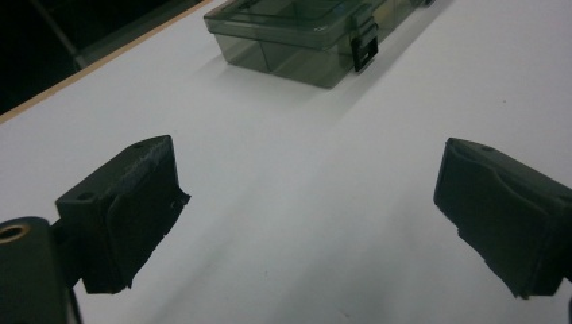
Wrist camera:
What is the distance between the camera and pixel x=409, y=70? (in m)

About 0.208 m.

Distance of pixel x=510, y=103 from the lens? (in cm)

About 16.4 cm.

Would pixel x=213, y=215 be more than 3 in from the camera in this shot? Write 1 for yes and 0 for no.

1

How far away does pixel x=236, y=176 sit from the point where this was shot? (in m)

About 0.176 m.

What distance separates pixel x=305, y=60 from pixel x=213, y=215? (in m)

About 0.125 m.

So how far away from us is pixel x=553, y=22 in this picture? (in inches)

About 8.1 in.

